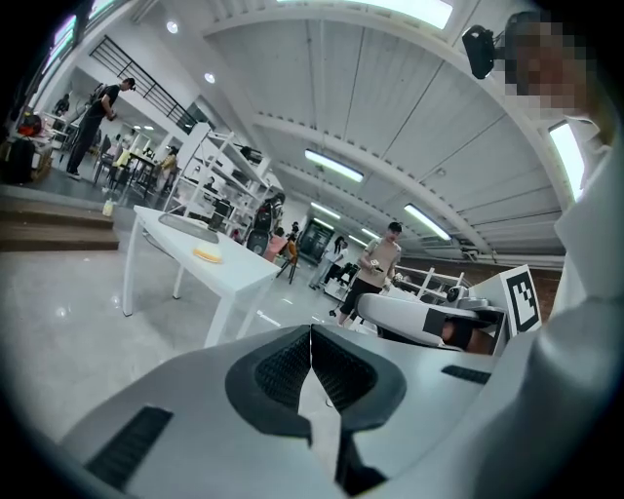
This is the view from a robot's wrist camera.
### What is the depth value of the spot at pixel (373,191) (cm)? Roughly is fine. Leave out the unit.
334

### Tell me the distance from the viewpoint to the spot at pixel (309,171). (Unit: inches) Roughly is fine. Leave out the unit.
157

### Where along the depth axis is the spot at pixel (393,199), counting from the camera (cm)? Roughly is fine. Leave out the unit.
315

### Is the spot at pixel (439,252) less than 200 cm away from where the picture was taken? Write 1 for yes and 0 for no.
0

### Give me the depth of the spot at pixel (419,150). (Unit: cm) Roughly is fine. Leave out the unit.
156

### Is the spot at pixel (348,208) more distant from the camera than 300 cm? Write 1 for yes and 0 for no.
1

